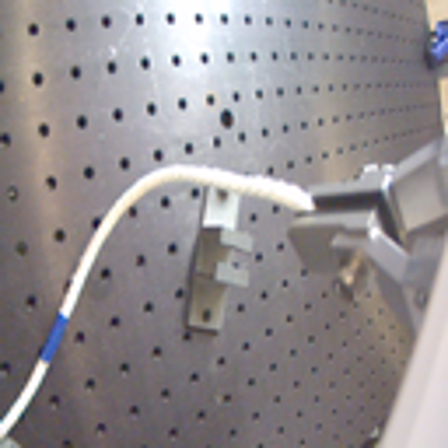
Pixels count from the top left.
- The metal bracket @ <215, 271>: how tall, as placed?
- It stands 2.9 centimetres high.
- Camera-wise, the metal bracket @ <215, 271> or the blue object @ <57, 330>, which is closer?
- The blue object is nearer the lens.
